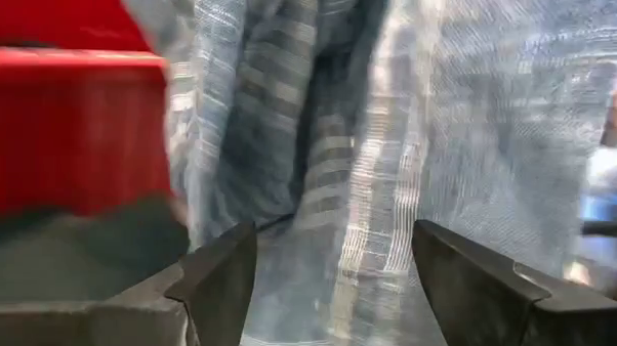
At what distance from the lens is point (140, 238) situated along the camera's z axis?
261 millimetres

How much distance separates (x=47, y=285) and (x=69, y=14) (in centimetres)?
53.5

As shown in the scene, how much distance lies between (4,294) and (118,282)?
0.199 ft

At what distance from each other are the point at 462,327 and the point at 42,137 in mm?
302

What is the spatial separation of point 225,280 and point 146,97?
26.6 cm

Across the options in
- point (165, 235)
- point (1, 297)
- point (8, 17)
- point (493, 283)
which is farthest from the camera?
point (8, 17)

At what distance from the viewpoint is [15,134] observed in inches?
9.24

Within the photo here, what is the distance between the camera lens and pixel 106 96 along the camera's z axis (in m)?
0.27

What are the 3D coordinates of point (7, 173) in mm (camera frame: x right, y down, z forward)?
(-230, 0, 247)

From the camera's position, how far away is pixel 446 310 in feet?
0.28

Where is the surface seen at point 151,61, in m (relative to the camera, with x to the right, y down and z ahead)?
(-0.135, -0.096, 0.283)

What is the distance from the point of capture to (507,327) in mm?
63

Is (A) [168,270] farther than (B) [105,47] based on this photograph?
No

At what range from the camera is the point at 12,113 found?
225mm

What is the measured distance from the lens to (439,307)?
8.8 cm

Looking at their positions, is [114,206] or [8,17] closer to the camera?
[114,206]

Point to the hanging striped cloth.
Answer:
[383, 145]

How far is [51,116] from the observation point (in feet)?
0.80
